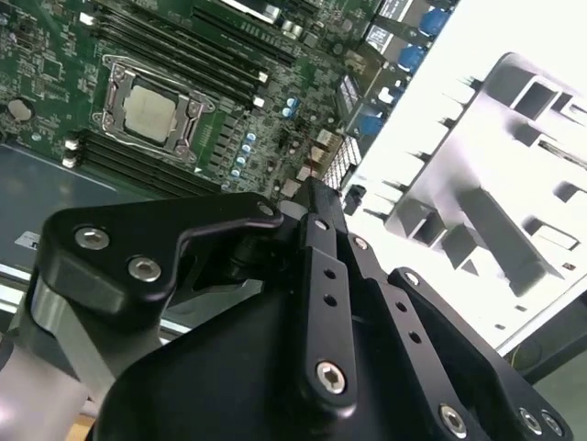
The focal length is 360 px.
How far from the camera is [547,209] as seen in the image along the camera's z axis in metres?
0.387

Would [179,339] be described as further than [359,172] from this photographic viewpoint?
No

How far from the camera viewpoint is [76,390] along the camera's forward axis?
0.403 meters

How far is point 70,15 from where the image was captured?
0.971ft

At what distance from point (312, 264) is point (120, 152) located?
324 mm

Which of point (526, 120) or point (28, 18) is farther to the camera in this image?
point (526, 120)

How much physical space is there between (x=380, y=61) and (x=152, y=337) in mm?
197

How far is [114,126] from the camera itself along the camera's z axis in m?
0.340

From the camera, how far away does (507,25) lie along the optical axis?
0.997 ft

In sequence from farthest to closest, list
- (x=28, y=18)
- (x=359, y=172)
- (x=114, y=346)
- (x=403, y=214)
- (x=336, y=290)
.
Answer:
(x=403, y=214) → (x=28, y=18) → (x=359, y=172) → (x=336, y=290) → (x=114, y=346)

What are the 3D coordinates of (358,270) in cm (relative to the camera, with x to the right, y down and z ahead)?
(2.0, 1.6, 11.3)

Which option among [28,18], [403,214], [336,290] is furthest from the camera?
[403,214]

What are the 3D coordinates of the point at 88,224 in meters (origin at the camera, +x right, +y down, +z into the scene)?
(-0.043, 0.001, 0.077)

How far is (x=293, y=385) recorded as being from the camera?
2.46 inches

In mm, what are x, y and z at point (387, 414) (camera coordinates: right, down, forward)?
(19, 39, 71)

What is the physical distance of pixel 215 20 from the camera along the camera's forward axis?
0.964 ft

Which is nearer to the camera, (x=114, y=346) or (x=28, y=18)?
(x=114, y=346)

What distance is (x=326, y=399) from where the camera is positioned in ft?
0.197

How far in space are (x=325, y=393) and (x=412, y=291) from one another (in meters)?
0.063

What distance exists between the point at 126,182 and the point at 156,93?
10.5 cm

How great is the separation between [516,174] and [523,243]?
0.103 m

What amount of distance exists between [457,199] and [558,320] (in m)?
1.666

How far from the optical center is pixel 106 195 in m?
0.364
